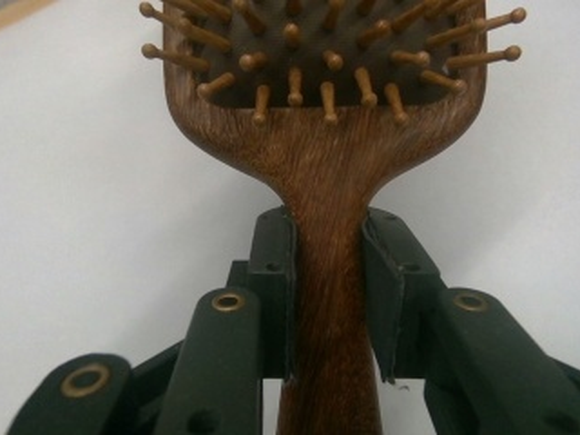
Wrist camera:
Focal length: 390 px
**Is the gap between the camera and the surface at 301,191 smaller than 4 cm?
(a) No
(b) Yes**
a

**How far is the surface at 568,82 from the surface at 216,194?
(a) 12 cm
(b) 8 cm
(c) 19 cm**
c

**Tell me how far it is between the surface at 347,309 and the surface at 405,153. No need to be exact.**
4 cm

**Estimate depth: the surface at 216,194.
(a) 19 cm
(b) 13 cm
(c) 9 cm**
a

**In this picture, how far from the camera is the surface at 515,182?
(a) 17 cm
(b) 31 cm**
a

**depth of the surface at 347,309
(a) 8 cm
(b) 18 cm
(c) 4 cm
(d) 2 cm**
a

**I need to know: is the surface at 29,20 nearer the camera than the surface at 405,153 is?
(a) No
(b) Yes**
a

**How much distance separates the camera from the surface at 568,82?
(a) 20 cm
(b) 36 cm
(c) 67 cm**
a

